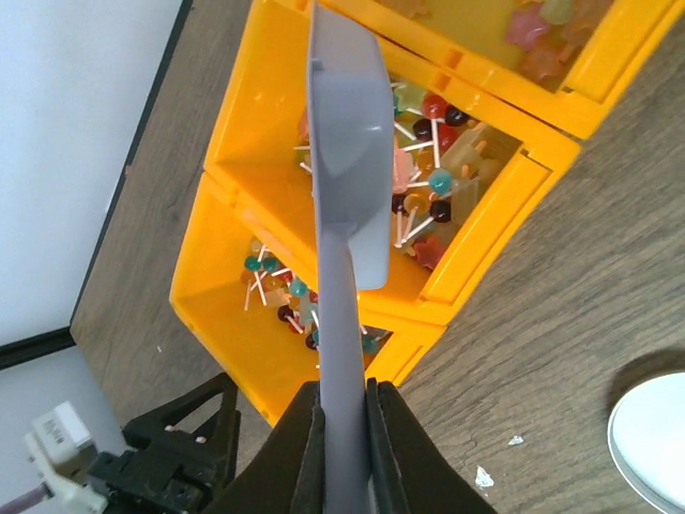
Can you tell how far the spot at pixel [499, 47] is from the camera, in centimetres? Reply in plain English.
Along the camera's viewing axis, the spot at pixel [499, 47] is 22.8 cm out.
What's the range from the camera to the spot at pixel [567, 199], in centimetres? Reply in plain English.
The spot at pixel [567, 199] has a depth from the camera of 22.5 cm.
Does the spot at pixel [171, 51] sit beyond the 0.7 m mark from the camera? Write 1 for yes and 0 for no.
0
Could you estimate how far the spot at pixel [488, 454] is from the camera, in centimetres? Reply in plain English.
In camera coordinates, the spot at pixel [488, 454] has a depth of 28.2 cm.
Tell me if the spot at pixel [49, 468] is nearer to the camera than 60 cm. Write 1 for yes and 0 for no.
1
